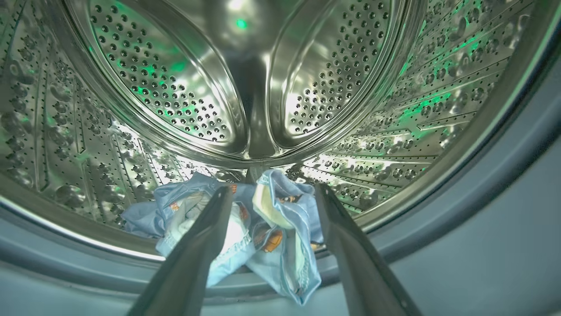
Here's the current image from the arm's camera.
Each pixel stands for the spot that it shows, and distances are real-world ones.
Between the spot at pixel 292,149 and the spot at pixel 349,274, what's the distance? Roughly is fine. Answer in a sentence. They're about 36 cm apart.
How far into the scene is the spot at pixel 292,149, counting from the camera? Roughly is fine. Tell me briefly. Around 42 cm.
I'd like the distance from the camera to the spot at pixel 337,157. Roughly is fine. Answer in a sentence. The depth is 37 cm.
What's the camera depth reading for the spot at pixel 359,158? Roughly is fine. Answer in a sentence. The spot at pixel 359,158 sits about 33 cm away.
